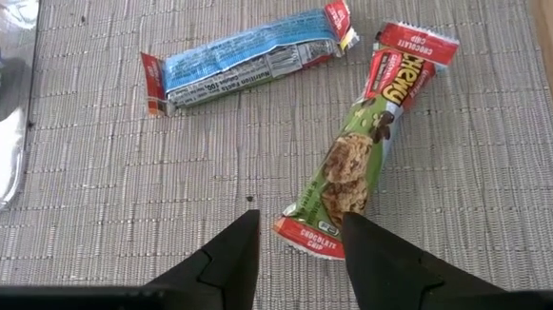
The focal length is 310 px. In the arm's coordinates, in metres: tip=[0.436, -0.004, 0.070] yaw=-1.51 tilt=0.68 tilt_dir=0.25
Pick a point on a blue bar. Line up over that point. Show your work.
Blue bar: pixel (247, 55)
Where the gripper would land: (313, 241)
Error right in the picture ≈ -0.033 m
Error up in the picture ≈ 0.104 m
Picture right, in the arm's axes = (cos(yaw), sin(yaw)) = (cos(-1.51), sin(-1.51)) = (0.061, -0.998)
Picture up, in the arm's axes = (-sin(yaw), cos(yaw)) = (0.998, 0.061)
Move = error right × picture right + error up × picture up = -0.033 × (0.061, -0.998) + 0.104 × (0.998, 0.061) = (0.102, 0.039) m
Target = tip + move = (0.436, -0.004) + (0.102, 0.039) = (0.538, 0.035) m
Distance to move = √(0.102² + 0.039²) = 0.109 m
Lined up to begin with (within 0.02 m)? 0.109 ≥ 0.02, so no
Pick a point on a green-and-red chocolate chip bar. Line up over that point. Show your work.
Green-and-red chocolate chip bar: pixel (365, 158)
Where the gripper would land: (313, 241)
Error right in the picture ≈ 0.028 m
Error up in the picture ≈ 0.040 m
Picture right, in the arm's axes = (cos(yaw), sin(yaw)) = (cos(-1.51), sin(-1.51)) = (0.061, -0.998)
Picture up, in the arm's axes = (-sin(yaw), cos(yaw)) = (0.998, 0.061)
Move = error right × picture right + error up × picture up = 0.028 × (0.061, -0.998) + 0.040 × (0.998, 0.061) = (0.042, -0.026) m
Target = tip + move = (0.436, -0.004) + (0.042, -0.026) = (0.478, -0.030) m
Distance to move = √(0.042² + (-0.026)²) = 0.049 m
Lined up to begin with (within 0.02 m)? 0.049 ≥ 0.02, so no
